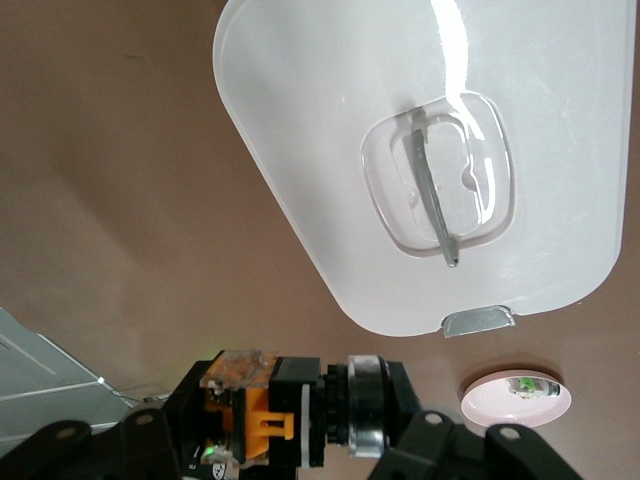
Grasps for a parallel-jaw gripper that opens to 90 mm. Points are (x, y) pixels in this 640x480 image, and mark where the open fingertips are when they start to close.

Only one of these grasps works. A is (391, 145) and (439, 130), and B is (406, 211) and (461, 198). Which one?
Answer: B

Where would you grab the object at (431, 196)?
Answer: [[409, 203], [453, 191]]

